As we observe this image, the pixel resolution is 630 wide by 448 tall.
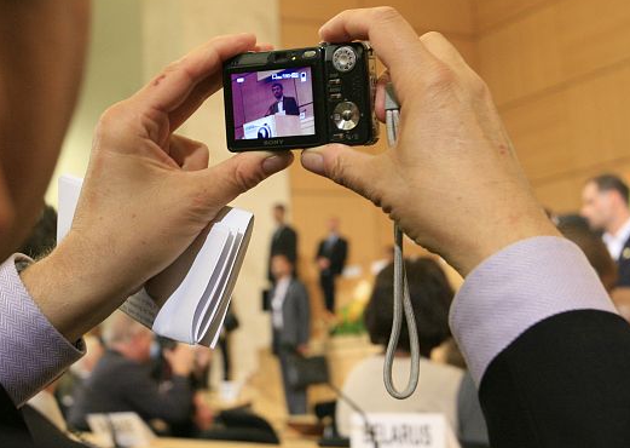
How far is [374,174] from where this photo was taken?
0.82 meters

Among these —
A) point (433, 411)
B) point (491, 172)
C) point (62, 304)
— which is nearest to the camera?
point (491, 172)

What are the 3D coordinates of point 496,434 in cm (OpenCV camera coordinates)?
(11, 13, 61)

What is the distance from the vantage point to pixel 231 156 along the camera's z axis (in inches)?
39.8

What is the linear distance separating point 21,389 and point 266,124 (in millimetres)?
351

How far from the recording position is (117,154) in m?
0.98

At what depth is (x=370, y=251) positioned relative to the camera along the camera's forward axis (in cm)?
1123

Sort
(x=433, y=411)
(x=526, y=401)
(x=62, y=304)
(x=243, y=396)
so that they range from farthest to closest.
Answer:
(x=243, y=396)
(x=433, y=411)
(x=62, y=304)
(x=526, y=401)

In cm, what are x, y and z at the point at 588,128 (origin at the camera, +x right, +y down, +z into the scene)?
(287, -100, 1066)

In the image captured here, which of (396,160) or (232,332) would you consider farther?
(232,332)

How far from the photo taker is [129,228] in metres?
0.96

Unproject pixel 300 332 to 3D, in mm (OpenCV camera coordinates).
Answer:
(-140, 1048, 9866)

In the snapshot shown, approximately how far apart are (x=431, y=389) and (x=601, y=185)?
3.15 meters

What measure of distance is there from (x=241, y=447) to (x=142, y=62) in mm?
8368

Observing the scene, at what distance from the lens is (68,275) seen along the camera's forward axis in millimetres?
935

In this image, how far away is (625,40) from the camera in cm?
1027

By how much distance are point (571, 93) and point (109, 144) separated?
10.4m

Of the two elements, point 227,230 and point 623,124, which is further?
point 623,124

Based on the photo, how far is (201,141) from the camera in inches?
42.5

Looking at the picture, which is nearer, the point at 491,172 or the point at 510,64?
the point at 491,172

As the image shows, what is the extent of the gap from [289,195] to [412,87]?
10282mm

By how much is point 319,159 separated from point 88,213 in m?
0.23

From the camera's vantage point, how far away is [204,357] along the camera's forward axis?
786 cm
